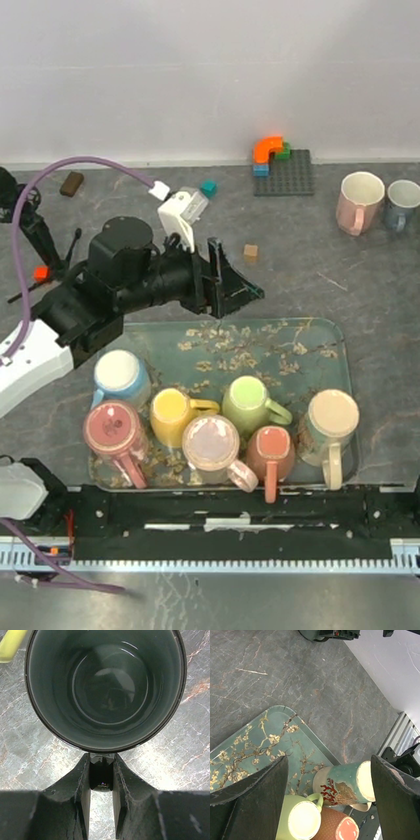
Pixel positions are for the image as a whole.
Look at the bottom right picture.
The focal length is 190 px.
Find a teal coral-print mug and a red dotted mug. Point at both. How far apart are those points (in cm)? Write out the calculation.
Teal coral-print mug: pixel (348, 783), depth ≈ 34.5 cm
Red dotted mug: pixel (339, 827), depth ≈ 32.0 cm
Difference in the image plane ≈ 7.0 cm
Depth difference = 34.5 - 32.0 = 2.5 cm
Distance = √(difference in the image plane² + depth difference²) = √(7.0² + 2.5²) = 7.4 cm
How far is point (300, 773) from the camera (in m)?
0.421
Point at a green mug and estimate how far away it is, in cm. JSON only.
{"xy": [302, 818], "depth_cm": 29.0}
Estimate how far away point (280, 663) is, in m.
0.482
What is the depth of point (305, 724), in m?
0.451
